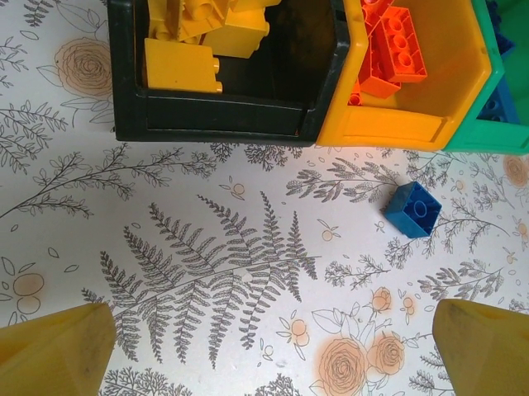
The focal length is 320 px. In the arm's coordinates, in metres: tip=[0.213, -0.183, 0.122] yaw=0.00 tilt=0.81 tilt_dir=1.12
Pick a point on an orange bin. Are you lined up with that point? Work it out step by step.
Orange bin: at (389, 133)
Where the gripper would land if lowered straight down: (196, 300)
Gap right in the picture ≈ 0.124 m
Gap up in the picture ≈ 0.113 m
Picture right, in the arm's axes = (cos(yaw), sin(yaw)) = (cos(0.00), sin(0.00)) = (1.000, 0.000)
Picture up, in the arm's axes = (-sin(yaw), cos(yaw)) = (0.000, 1.000)
Move = gap right × picture right + gap up × picture up = 0.124 × (1.000, 0.000) + 0.113 × (0.000, 1.000) = (0.124, 0.113) m
Target = tip + move = (0.213, -0.183) + (0.124, 0.113) = (0.337, -0.070) m
Distance to move = √(0.124² + 0.113²) = 0.168 m
Lined up (within 0.02 m)? 0.168 ≥ 0.02, so no
